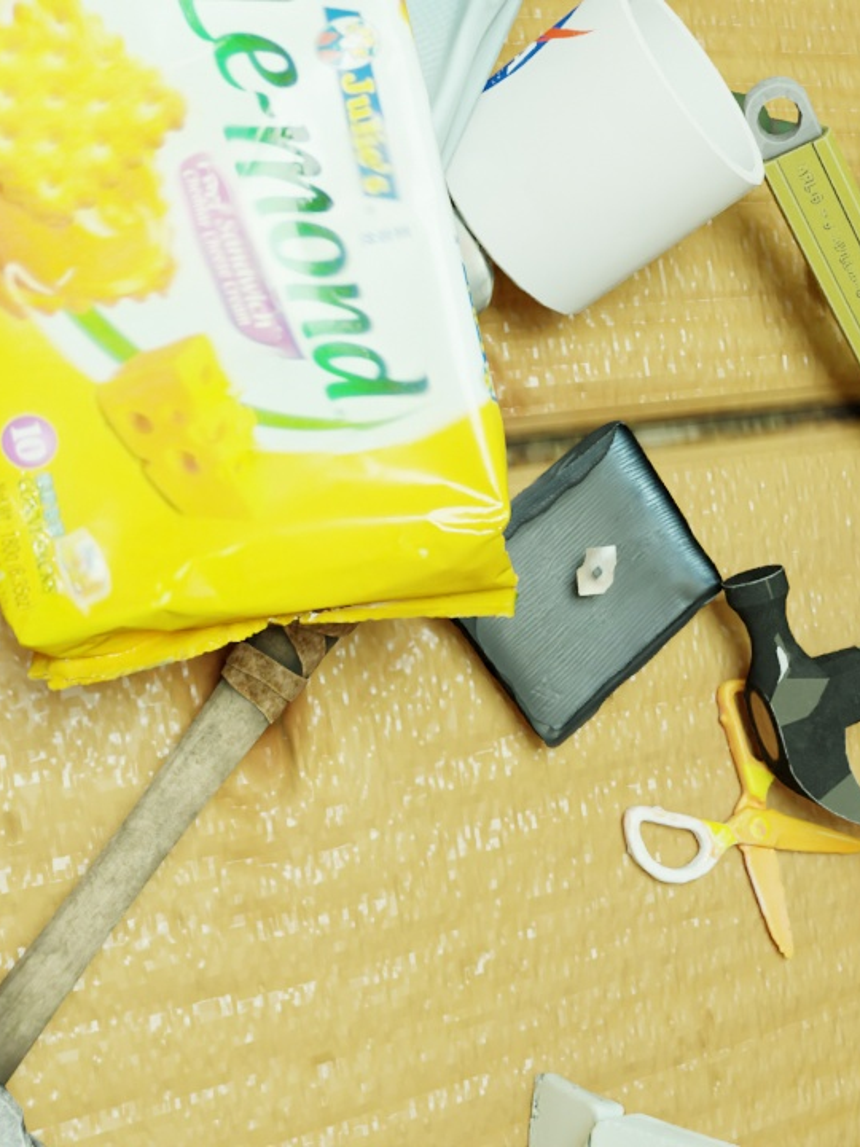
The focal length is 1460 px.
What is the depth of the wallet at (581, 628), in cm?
59.7
